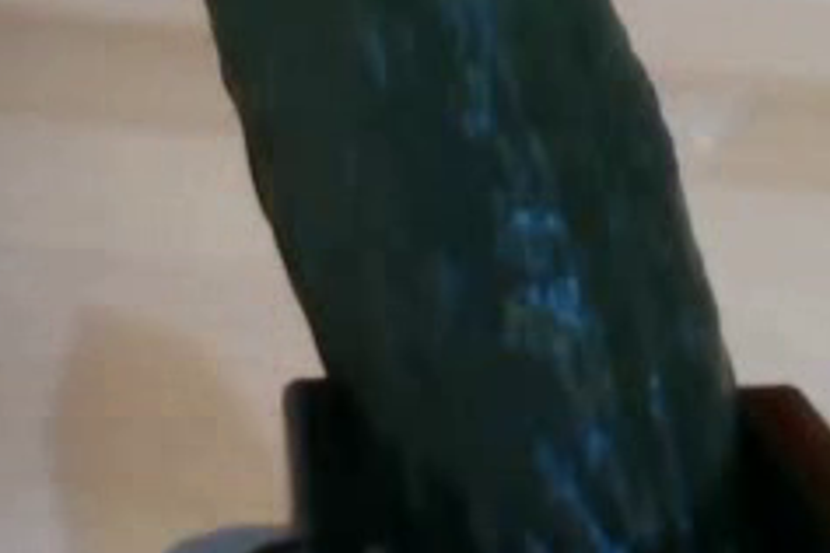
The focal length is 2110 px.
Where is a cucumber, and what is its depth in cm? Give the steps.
Position in the image: (460, 155)
Edge pixels: (290, 266), (668, 140)
Size in pixels = sqrt((668 - 290)^2 + (266 - 140)^2) = 398 px
Physical size: about 3.3 cm
Depth = focal length * physical size / size in pixels = 2110 * 3.3 / 398 = 17.5 cm
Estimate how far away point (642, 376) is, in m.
0.163
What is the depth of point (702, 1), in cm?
41.6
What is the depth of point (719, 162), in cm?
40.1
